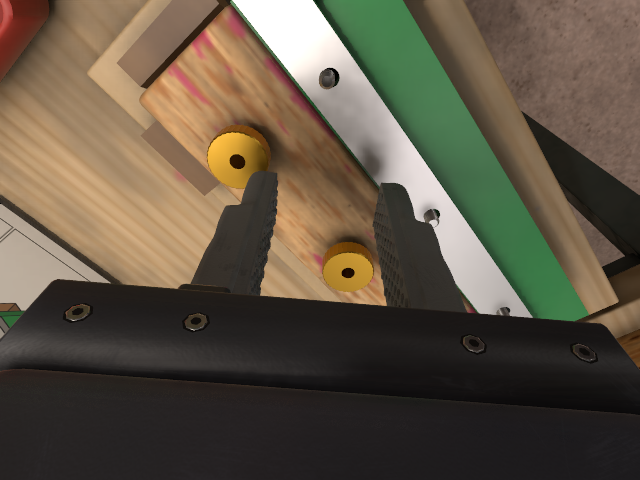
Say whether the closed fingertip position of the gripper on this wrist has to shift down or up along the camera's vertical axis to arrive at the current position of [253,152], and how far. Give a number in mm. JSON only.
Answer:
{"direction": "up", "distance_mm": 19}

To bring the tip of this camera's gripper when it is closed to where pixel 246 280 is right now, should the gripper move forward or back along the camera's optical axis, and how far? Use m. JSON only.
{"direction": "back", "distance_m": 0.062}

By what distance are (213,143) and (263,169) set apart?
23 millimetres

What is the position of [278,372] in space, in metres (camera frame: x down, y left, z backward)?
(0.021, 0.007, -0.064)

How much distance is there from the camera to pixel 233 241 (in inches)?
4.48

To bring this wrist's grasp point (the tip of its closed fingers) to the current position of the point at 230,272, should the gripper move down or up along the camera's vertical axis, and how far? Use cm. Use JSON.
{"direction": "down", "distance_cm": 2.5}

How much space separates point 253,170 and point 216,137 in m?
0.020

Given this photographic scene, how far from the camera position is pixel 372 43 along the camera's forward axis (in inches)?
6.04

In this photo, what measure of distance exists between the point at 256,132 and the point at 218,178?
26 mm

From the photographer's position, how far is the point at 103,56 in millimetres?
179

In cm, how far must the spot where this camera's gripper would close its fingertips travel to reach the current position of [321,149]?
2.8

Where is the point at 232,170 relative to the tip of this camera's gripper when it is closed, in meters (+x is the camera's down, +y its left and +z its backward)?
(-0.013, 0.040, -0.005)

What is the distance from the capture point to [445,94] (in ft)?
0.536

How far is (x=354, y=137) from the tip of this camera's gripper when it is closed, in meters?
0.029

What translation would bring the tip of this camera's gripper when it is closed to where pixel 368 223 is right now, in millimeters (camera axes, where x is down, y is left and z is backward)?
(9, -21, -36)

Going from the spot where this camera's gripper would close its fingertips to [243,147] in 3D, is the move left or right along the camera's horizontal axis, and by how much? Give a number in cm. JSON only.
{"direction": "left", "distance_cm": 3.4}

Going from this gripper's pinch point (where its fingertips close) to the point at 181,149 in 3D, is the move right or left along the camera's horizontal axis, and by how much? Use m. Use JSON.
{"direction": "left", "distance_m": 0.069}

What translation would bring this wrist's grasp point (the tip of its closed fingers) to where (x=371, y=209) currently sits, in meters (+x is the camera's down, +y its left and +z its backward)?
(0.002, -0.022, -0.031)

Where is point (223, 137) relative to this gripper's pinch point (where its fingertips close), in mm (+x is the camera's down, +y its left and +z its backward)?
(-24, 42, 3)

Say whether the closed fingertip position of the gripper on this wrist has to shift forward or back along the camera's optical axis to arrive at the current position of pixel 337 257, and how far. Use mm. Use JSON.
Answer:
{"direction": "forward", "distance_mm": 29}
